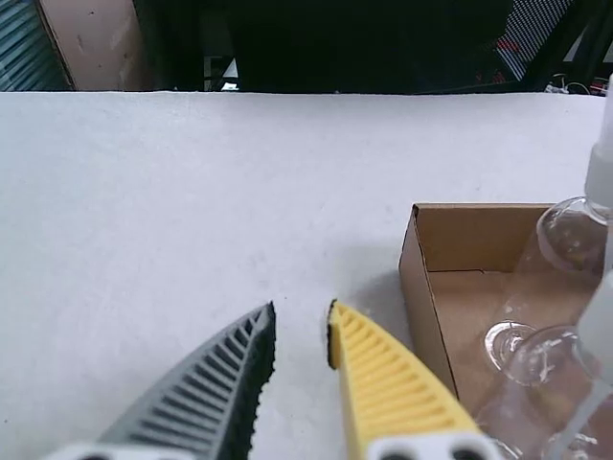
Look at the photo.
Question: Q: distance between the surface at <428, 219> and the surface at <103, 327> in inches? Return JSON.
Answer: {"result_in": 7.5}

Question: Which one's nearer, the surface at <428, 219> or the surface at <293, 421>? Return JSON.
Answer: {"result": "surface at <293, 421>"}

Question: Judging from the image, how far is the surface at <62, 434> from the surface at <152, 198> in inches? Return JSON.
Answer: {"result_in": 6.7}

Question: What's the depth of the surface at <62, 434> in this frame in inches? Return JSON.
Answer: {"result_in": 7.8}

